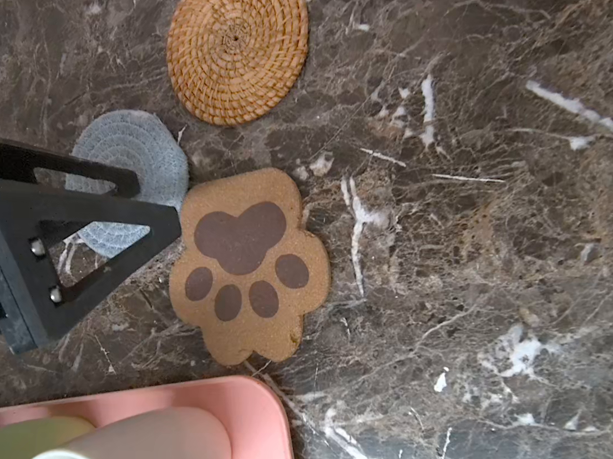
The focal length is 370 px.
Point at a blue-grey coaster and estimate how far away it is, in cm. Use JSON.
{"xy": [127, 139], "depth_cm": 27.8}
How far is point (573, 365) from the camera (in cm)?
20.5
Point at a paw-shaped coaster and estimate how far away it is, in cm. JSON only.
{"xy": [249, 276], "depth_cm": 25.2}
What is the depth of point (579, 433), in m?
0.205
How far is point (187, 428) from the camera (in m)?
0.224
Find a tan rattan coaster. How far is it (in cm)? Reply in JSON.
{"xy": [238, 26], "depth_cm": 25.4}
